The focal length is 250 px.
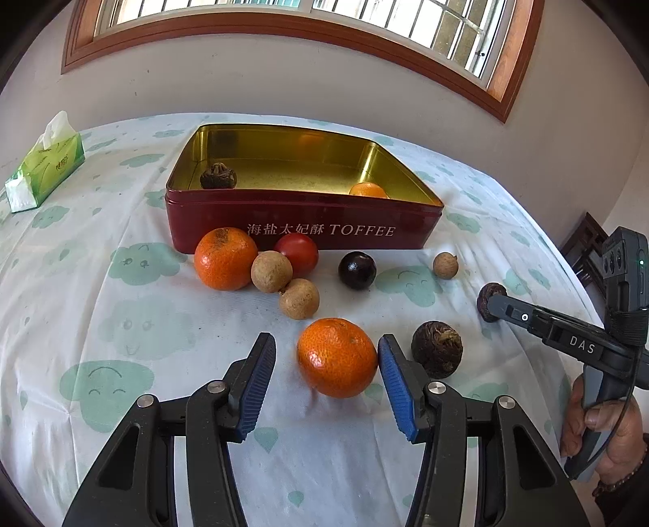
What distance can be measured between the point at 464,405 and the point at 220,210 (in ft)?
0.549

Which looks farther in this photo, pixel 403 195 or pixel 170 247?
pixel 403 195

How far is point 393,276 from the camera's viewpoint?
20.4 cm

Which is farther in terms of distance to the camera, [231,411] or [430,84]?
[430,84]

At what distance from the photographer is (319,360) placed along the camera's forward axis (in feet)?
0.345

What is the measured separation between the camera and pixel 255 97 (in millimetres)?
525

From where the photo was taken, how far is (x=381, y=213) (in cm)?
19.3

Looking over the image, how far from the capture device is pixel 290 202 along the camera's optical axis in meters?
0.164

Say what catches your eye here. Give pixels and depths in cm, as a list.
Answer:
- bright orange tangerine (337, 357): 10.5 cm
- cloud-printed white tablecloth (122, 316): 11.8 cm

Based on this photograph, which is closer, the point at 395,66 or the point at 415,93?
the point at 395,66

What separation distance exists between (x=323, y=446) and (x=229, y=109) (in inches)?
28.89

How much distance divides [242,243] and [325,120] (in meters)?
0.634

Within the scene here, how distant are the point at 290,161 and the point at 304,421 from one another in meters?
0.305

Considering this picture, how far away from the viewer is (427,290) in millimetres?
202

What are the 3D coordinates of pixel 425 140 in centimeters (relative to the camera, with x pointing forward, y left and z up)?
(69.8, -32.9, 44.9)

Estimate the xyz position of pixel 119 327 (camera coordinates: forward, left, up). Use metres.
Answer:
(0.113, 0.127, -0.033)

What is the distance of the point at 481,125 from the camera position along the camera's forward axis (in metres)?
0.657

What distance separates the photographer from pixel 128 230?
0.164 metres
